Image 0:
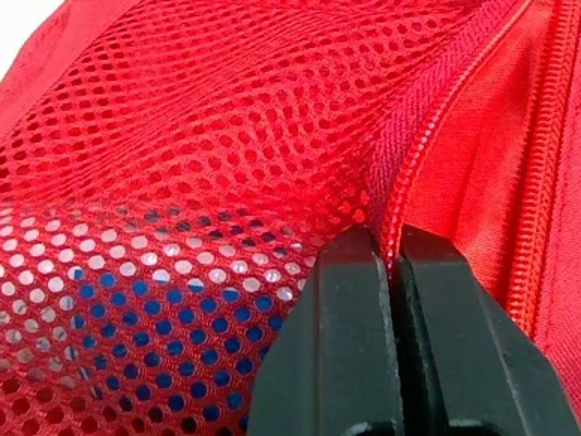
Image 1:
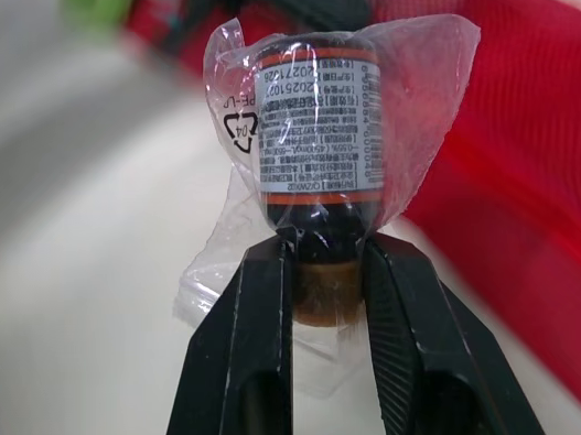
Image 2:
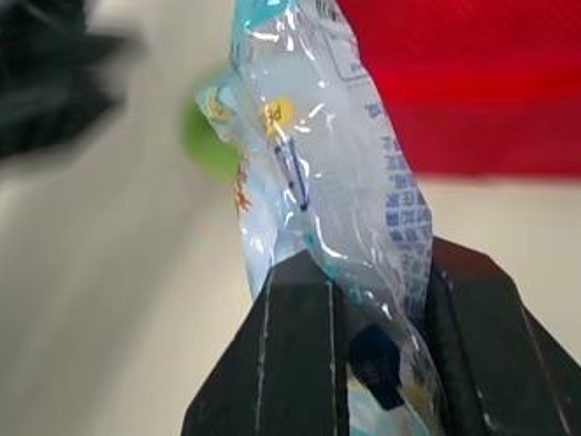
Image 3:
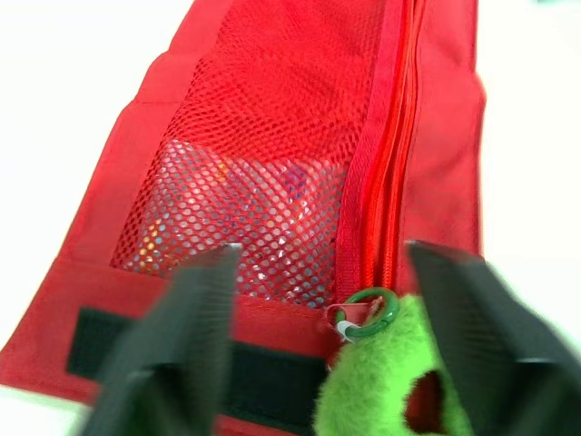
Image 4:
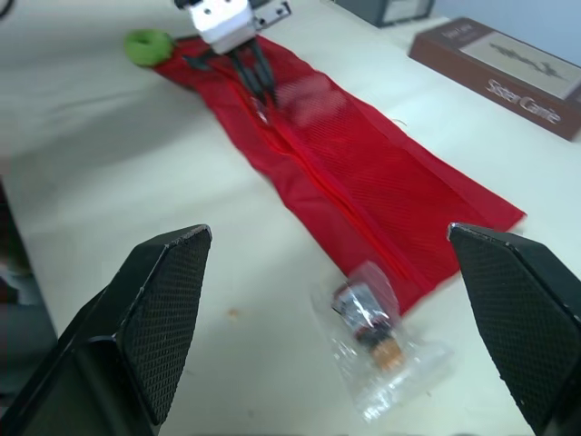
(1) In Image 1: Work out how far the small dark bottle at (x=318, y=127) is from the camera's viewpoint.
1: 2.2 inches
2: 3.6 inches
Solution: 2
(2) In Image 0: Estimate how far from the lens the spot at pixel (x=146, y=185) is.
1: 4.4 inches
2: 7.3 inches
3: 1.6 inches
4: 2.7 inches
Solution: 1
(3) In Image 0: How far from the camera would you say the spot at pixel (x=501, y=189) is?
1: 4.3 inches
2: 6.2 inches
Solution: 1
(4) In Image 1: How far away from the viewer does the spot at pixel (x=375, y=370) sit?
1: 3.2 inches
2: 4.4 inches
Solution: 1
